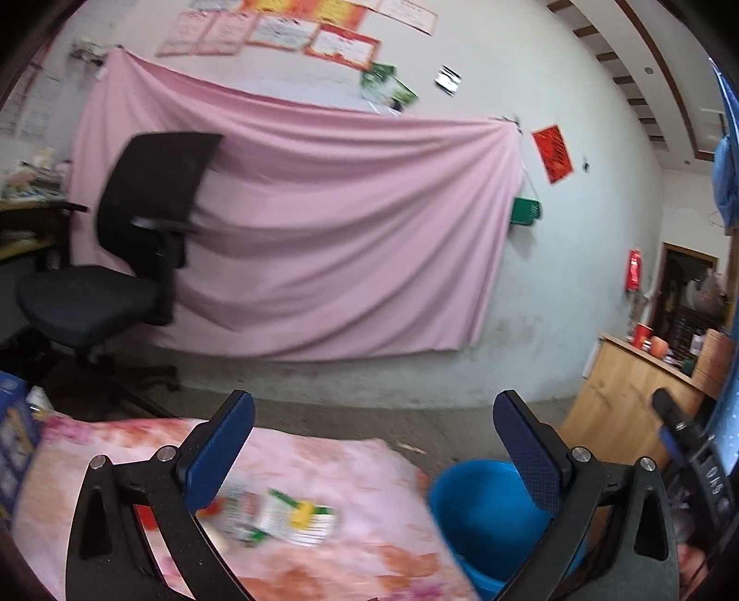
* **the spot at pixel (514, 138) or the spot at pixel (336, 493) nearer camera:** spot at pixel (336, 493)
* **the spot at pixel (342, 303) depth from viewpoint (cm):** 103.4
* **line length the spot at pixel (520, 507) to the spot at pixel (372, 229) (cm):** 94.6
* **the spot at pixel (532, 176) depth estimate (cm):** 120.0
* **estimated depth of the spot at pixel (372, 229) (cm):** 100.3
* **the spot at pixel (520, 507) distance from viewpoint (cm):** 36.7
* **measured depth of the spot at pixel (357, 225) (cm):** 97.0
